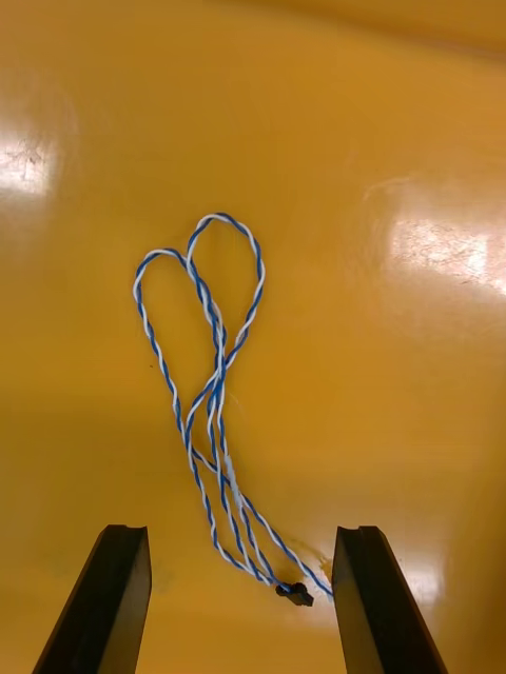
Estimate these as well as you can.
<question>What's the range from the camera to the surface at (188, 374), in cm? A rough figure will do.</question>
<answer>15 centimetres.</answer>
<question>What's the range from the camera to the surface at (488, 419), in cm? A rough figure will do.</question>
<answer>15 centimetres.</answer>
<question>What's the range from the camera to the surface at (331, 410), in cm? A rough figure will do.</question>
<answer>15 centimetres.</answer>
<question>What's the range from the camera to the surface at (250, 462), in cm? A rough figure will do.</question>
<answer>15 centimetres.</answer>
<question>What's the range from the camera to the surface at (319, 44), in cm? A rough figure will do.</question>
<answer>13 centimetres.</answer>
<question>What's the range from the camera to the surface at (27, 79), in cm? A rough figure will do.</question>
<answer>13 centimetres.</answer>
